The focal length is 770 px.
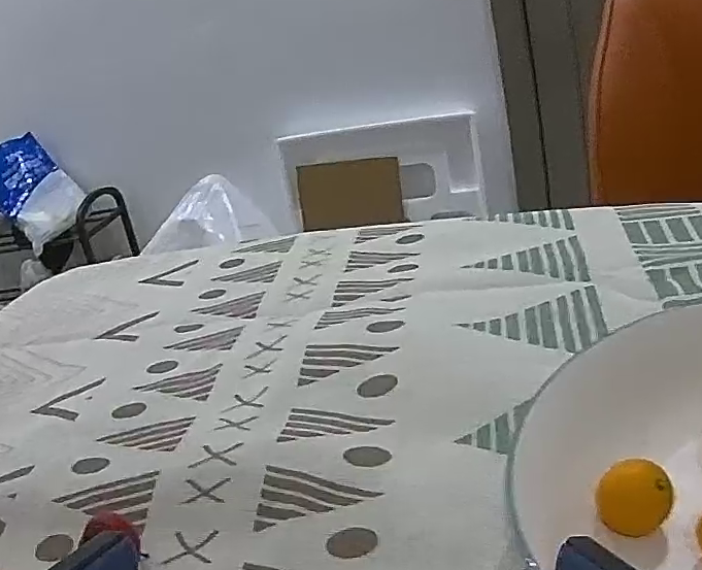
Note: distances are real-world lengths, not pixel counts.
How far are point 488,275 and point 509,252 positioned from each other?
0.121ft

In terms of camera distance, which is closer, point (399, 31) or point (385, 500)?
point (385, 500)

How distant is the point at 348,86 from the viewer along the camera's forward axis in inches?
68.01

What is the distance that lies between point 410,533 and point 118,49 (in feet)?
5.875

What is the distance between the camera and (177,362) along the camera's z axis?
1.355 ft

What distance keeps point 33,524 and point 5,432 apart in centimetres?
9.4

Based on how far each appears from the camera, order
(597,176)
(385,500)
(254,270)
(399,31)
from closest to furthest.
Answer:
1. (385,500)
2. (254,270)
3. (597,176)
4. (399,31)

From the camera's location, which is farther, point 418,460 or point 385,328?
point 385,328

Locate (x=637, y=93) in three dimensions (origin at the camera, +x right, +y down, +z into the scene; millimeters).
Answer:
(257, -177, 648)

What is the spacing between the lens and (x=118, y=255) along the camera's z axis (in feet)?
6.572

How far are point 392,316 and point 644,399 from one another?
0.158 m

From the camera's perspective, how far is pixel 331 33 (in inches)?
66.21

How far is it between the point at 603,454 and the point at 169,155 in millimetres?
1778

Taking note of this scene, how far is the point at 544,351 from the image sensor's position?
0.343 metres

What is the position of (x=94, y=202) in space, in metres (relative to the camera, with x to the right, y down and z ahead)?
(-0.681, -0.229, 1.971)

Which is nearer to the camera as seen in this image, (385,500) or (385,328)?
(385,500)

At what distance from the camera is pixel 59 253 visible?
195.5 centimetres

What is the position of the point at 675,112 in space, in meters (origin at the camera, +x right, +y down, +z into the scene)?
(0.297, -0.164, 0.655)

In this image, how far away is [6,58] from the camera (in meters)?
1.867

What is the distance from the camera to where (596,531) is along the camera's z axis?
224 mm

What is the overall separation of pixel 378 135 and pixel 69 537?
1520 millimetres

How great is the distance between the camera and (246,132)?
1.826 m

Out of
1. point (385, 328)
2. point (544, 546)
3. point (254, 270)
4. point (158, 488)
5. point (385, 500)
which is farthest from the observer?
point (254, 270)
